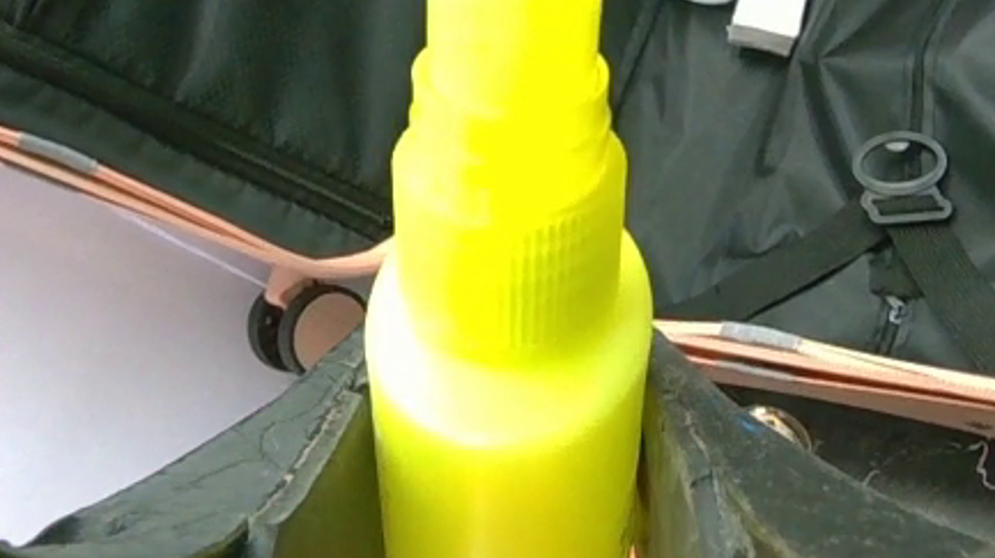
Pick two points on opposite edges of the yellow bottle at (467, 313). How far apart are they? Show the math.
True size ≈ 3.1 cm
Edge pixels: (368, 313), (651, 313)
Size in pixels = 651 - 368 = 283 px
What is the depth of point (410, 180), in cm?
9.4
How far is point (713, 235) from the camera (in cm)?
49.7
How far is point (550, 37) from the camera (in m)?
0.083
